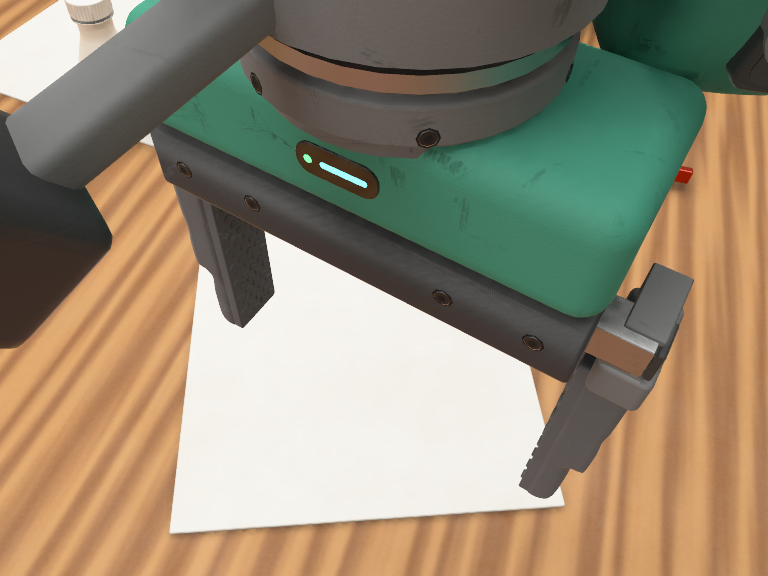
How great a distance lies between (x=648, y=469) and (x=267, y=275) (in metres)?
0.310

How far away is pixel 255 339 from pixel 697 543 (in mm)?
314

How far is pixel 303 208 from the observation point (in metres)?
0.145

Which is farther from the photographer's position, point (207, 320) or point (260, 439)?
point (207, 320)

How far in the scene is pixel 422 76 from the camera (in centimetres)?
9.9

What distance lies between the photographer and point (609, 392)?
147mm

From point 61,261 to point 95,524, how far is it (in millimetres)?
370

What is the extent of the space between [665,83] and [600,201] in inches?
1.39

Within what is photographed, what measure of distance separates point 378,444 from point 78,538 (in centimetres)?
18.6

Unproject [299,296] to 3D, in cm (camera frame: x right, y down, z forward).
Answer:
(-6.4, 0.6, 50.4)

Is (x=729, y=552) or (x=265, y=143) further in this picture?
(x=729, y=552)

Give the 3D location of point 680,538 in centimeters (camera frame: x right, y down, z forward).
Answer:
(18.0, 15.2, 40.6)

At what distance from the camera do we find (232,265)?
0.720 ft

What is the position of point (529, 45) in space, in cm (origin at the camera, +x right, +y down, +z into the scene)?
(2.1, -3.5, 9.6)

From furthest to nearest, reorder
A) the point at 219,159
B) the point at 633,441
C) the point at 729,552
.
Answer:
the point at 633,441 → the point at 729,552 → the point at 219,159

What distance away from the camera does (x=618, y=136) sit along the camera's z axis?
0.114 metres

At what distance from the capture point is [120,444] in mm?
429

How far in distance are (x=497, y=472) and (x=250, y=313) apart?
9.52 inches

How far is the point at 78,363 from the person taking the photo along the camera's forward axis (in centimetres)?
46.5

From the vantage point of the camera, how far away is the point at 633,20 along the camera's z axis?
5.09 inches

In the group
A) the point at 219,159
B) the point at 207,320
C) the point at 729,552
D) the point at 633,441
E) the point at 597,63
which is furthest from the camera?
the point at 207,320

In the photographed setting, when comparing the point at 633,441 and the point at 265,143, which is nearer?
the point at 265,143

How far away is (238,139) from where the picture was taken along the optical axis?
139 millimetres
